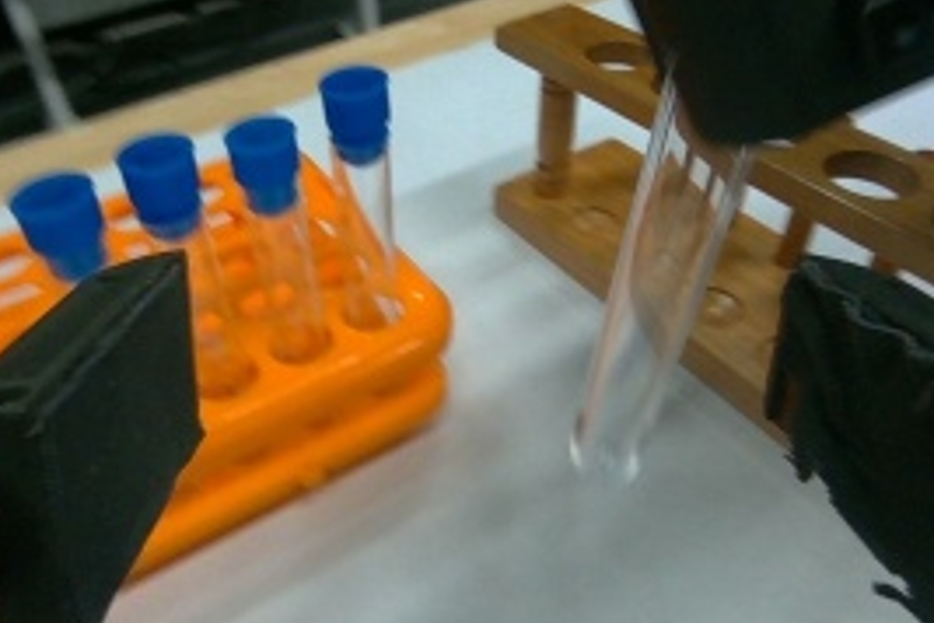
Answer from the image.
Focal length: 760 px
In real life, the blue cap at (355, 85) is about 0.9 inches long.
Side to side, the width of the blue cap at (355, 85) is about 0.6 inches.
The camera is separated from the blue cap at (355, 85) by 6.9 inches.
